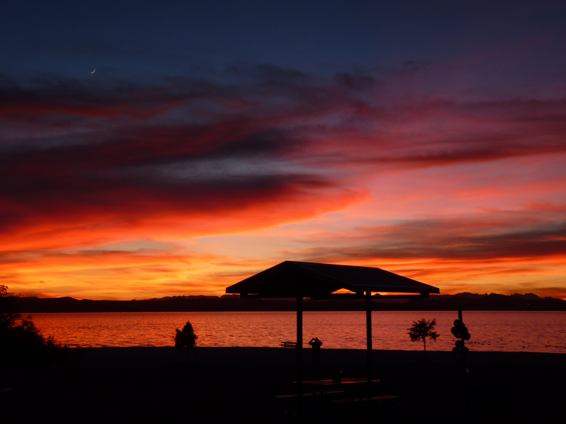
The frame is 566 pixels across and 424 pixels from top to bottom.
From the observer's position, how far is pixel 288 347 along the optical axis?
49.9 meters

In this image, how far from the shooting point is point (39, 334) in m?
38.3

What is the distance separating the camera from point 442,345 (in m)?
77.3

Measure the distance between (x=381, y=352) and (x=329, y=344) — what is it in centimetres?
3711

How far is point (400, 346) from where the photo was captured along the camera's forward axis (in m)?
71.8

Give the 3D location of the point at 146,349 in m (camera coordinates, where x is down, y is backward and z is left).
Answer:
(12.71, -48.88, 12.66)

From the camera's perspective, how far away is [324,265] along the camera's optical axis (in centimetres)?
1543

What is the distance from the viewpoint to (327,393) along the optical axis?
1642cm

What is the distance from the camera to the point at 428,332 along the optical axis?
1500 inches

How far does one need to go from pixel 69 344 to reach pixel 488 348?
58.9 meters

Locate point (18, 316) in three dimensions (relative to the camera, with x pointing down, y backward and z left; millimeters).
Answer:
(7277, -36781, 18439)

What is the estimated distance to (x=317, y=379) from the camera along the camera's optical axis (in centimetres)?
2544

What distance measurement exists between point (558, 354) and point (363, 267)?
31.3 metres

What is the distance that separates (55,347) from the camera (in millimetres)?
34750

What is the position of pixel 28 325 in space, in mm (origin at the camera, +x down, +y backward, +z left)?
(7868, -36594, 17678)
